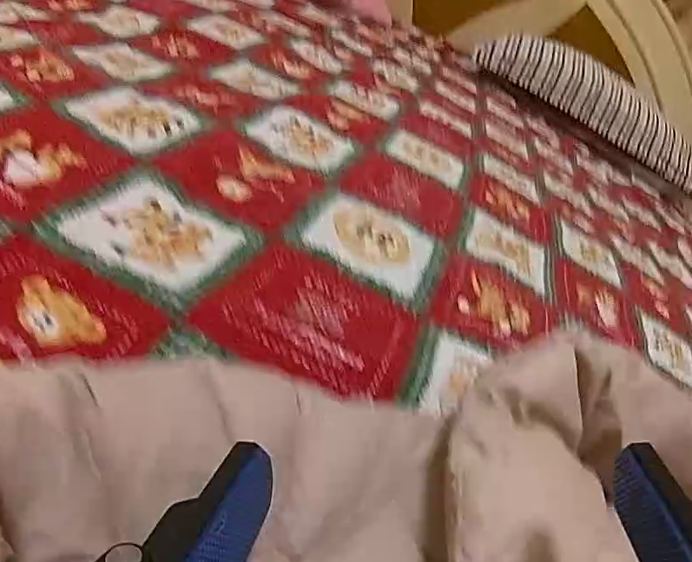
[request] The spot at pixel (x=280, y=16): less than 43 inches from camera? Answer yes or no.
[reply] yes
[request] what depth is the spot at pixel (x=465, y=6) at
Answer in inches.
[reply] 47.8 inches
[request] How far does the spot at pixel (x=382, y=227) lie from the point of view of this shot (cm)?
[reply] 34.5 centimeters
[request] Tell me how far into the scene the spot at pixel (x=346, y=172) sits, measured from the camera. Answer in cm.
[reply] 39.2 centimeters
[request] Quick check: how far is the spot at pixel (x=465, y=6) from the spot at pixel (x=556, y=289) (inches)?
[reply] 43.1 inches
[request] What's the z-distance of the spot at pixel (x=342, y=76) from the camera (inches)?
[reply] 23.7 inches
